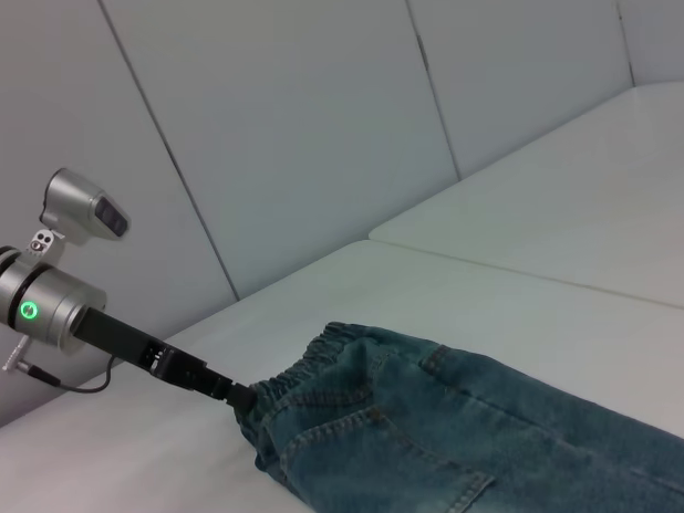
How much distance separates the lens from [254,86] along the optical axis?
0.837 meters

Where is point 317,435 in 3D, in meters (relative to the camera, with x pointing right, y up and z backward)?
(-0.018, -0.133, -0.500)

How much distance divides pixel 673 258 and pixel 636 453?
23.7cm

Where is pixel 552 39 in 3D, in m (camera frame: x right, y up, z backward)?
(0.312, 0.322, -0.995)

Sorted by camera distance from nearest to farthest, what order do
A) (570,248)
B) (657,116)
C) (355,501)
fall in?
(355,501)
(570,248)
(657,116)

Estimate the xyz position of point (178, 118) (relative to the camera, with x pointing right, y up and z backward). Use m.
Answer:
(-0.194, 0.164, -0.806)

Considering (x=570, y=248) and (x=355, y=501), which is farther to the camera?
(x=570, y=248)

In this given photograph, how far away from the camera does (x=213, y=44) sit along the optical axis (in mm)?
809

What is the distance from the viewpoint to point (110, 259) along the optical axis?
80.1 cm

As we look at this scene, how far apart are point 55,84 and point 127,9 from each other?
117 mm

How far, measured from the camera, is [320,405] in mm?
528

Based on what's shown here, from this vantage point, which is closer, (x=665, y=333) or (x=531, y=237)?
(x=665, y=333)

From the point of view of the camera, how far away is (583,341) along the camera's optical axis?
516 mm

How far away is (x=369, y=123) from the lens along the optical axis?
0.913 m

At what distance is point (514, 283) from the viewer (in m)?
0.642

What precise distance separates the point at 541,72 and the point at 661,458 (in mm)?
738

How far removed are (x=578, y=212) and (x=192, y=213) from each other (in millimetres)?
455

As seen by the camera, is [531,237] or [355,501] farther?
[531,237]

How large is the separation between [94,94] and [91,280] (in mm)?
214

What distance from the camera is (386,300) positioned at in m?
0.710

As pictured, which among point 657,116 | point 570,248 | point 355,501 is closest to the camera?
point 355,501

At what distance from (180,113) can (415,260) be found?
330 mm

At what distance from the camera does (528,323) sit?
566mm
